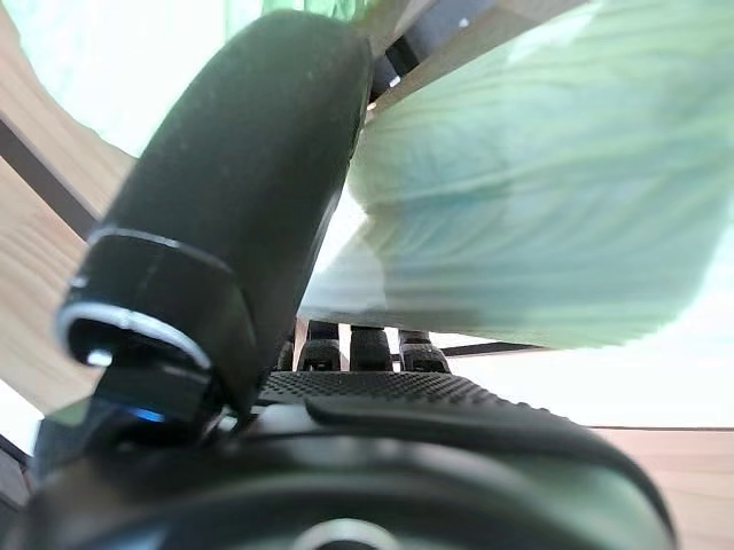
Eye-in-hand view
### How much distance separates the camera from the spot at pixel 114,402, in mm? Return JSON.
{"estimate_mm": 48}

